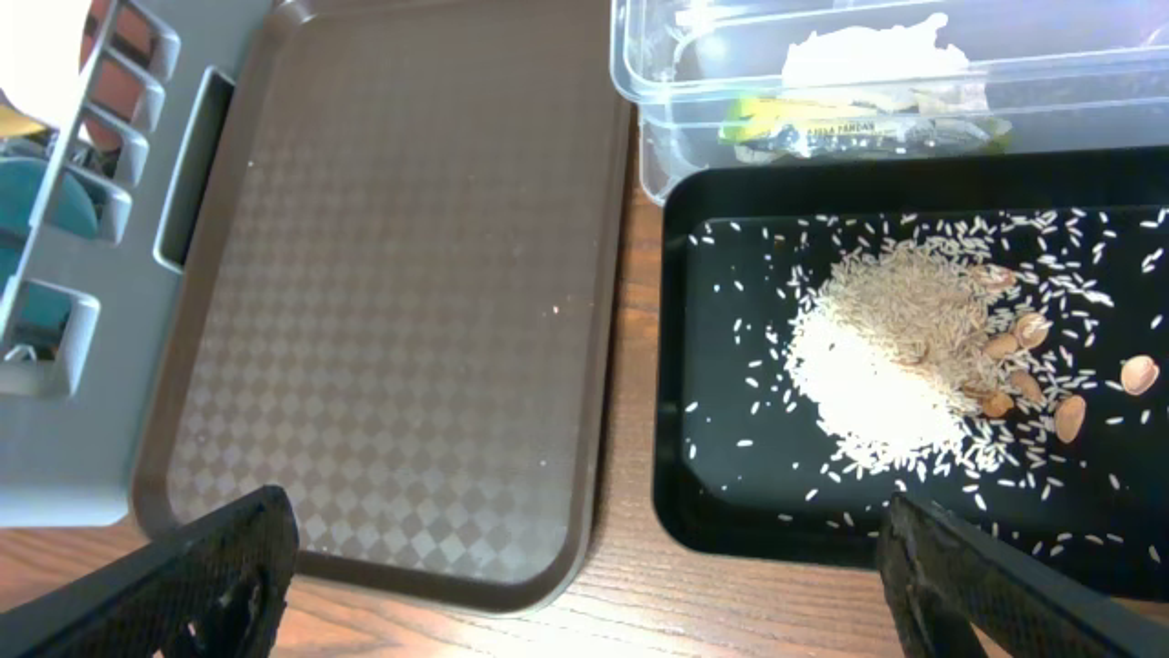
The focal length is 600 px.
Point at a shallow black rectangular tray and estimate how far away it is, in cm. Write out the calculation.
Position in the image: (724, 490)
Edges: (660, 373), (1116, 373)
Size in the image = 1116 - 660 = 456 px
Real size ≈ 20.9 cm
Depth = focal length × real size / size in the image = 600 × 20.9 / 456 = 27.5 cm
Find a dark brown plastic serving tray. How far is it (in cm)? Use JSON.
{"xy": [384, 371], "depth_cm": 36.1}
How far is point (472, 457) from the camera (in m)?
0.335
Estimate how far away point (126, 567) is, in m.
0.070
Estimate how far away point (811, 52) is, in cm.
31.1
